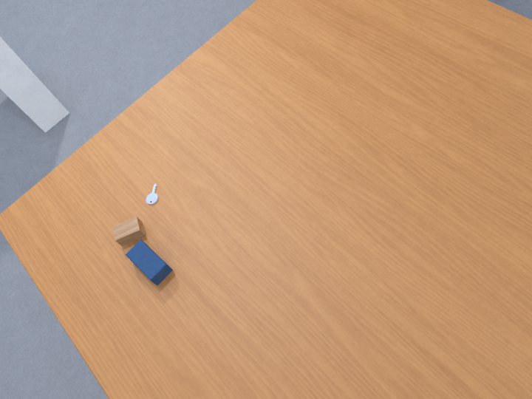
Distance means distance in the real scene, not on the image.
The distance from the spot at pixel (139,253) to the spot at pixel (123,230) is 67 mm.
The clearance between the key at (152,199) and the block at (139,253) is 89 mm.
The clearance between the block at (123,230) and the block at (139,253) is 22 mm.
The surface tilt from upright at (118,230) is 90°.
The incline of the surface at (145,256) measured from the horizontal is 0°.
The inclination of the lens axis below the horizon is 57°.
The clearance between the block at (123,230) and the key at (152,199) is 39 mm.
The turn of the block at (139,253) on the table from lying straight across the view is 44°.
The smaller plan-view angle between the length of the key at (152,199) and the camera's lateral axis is 77°.
